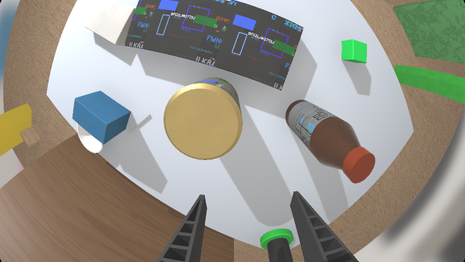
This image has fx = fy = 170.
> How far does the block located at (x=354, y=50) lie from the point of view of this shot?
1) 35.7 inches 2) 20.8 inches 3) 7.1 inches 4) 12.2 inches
3) 7.1 inches
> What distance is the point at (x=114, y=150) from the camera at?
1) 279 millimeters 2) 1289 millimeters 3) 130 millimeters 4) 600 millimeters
1) 279 millimeters
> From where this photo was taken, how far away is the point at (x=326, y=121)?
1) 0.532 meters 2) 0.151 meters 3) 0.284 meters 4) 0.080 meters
2) 0.151 meters
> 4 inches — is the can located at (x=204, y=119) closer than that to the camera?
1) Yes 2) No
2) No
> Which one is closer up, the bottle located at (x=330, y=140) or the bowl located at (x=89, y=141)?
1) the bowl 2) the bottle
2) the bottle
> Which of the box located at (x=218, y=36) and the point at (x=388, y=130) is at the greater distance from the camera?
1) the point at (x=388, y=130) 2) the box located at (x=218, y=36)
1) the point at (x=388, y=130)
